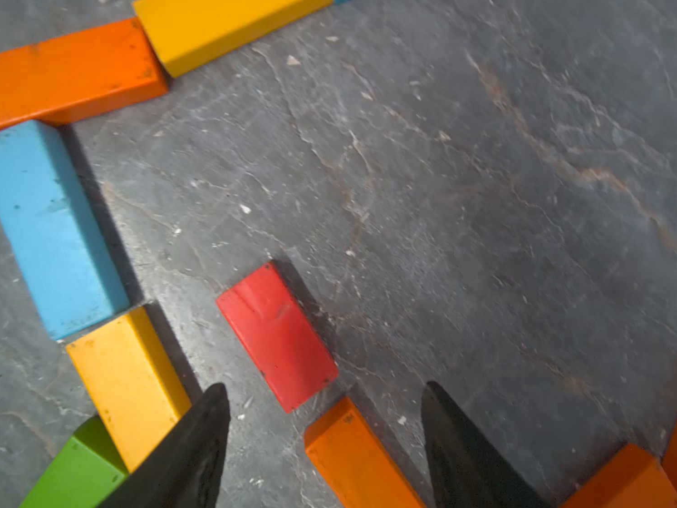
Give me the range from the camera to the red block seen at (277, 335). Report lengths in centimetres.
14.3 centimetres
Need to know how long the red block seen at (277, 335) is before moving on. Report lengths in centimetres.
6.1 centimetres
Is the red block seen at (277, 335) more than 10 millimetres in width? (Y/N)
Y
